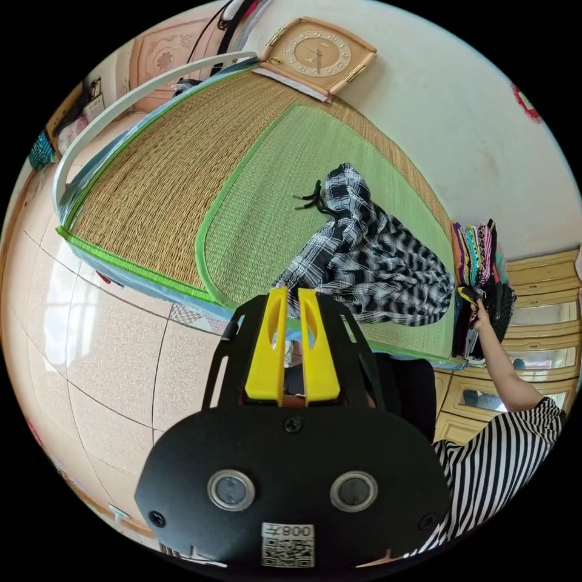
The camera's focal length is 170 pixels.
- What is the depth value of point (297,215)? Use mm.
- 298 mm
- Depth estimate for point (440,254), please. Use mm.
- 619 mm
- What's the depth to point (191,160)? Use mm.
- 217 mm
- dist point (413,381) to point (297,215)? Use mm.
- 561 mm
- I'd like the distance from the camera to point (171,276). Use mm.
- 204 mm
